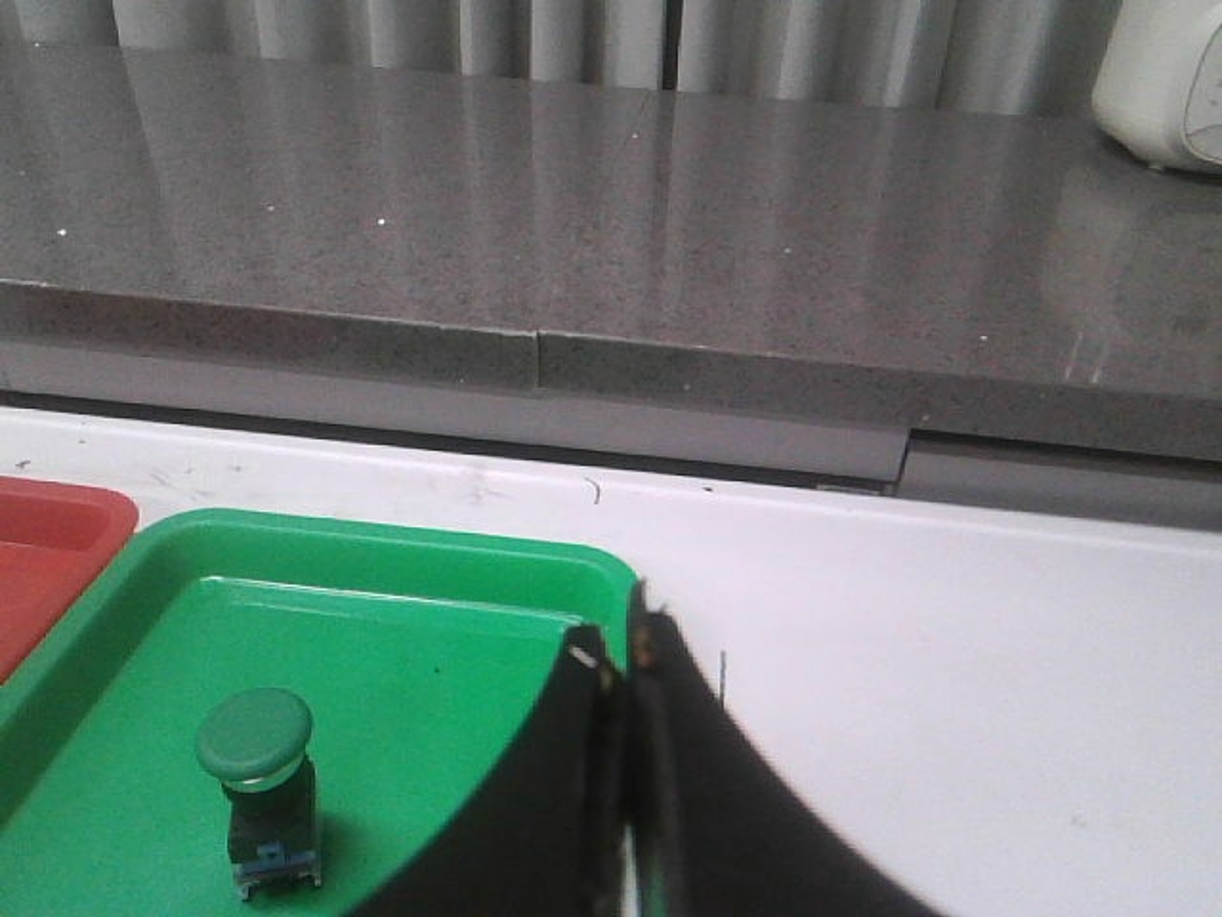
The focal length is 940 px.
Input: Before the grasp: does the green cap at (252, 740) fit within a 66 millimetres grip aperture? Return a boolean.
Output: True
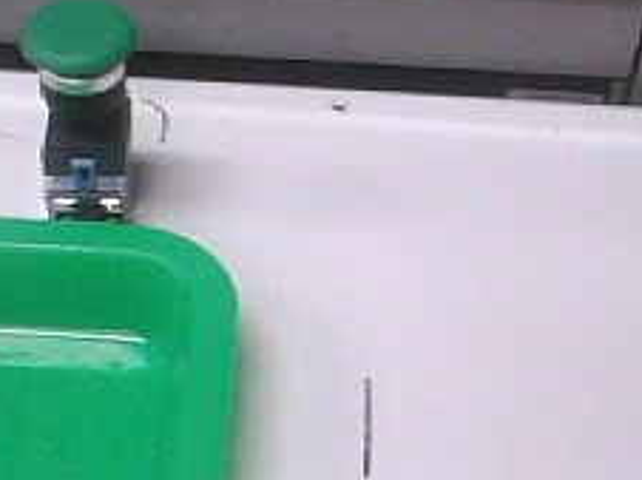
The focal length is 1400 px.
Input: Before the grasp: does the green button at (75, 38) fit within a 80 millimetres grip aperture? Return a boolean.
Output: True
